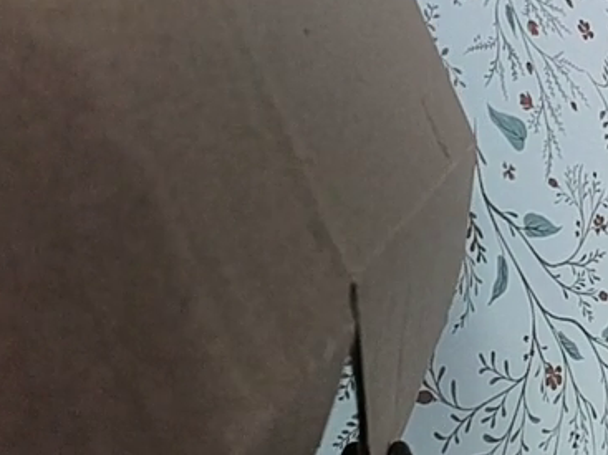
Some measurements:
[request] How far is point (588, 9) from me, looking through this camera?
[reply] Approximately 35.8 centimetres
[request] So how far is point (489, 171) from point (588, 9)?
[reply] Approximately 17.9 centimetres
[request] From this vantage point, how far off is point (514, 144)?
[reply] Approximately 30.7 centimetres
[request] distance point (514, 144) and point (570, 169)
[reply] Approximately 5.1 centimetres
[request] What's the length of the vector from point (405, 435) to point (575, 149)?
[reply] Approximately 20.8 centimetres
